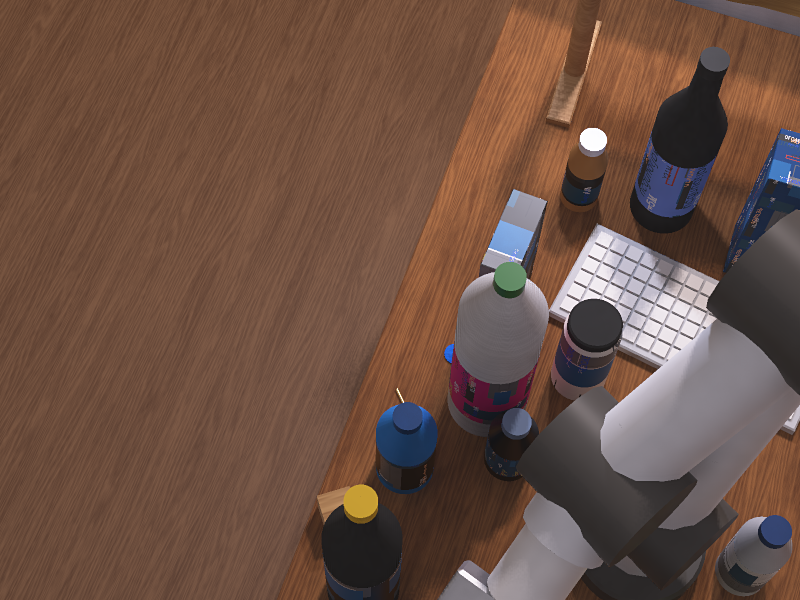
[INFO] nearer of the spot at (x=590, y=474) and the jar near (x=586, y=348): The spot at (x=590, y=474)
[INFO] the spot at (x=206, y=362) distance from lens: 2.47 meters
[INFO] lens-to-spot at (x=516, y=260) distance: 1.49 meters
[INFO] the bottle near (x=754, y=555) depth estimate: 1.43 meters
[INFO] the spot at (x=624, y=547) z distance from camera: 1.21 meters
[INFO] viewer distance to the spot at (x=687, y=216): 1.69 meters
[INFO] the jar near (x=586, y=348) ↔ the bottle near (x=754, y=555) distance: 0.26 meters
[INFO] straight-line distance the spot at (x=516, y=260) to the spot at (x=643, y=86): 0.42 meters
